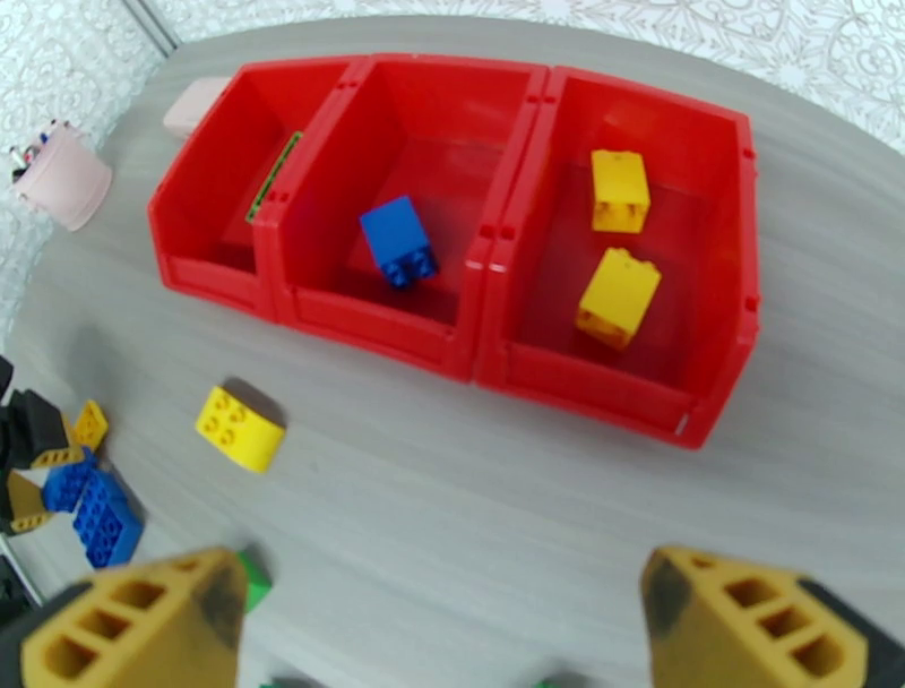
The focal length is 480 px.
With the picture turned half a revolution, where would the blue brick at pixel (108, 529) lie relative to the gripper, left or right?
Right.

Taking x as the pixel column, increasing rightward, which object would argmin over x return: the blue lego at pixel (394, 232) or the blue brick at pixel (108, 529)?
The blue brick.

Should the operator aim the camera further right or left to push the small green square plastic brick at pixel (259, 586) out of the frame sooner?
Right.

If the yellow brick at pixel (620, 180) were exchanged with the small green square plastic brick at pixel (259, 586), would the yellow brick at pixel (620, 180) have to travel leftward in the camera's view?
Yes.

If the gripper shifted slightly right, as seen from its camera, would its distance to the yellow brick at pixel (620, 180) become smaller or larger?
Smaller.

